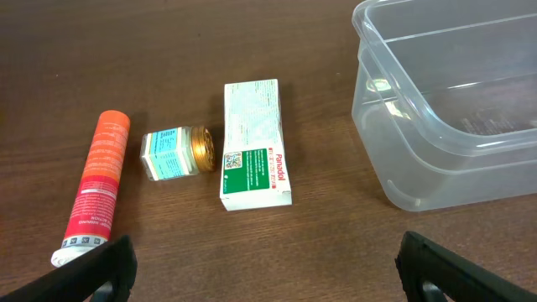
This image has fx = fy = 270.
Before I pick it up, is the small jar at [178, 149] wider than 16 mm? Yep
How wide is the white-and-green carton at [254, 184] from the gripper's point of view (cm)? About 4.6 cm
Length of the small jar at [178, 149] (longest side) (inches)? About 2.2 in
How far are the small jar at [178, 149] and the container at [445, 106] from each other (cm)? About 24.5 cm
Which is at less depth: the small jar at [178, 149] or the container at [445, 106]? The small jar
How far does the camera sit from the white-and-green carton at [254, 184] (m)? About 0.198 m
